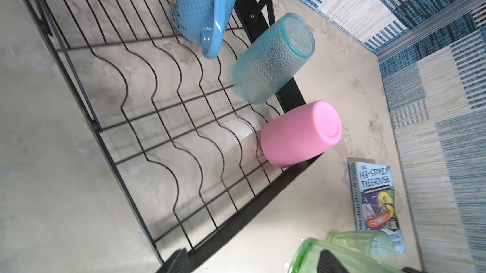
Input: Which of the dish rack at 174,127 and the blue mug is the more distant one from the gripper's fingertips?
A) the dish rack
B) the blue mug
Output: B)
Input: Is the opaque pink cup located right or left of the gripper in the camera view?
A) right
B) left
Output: A)
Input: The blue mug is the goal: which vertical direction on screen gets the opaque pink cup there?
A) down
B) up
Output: B)
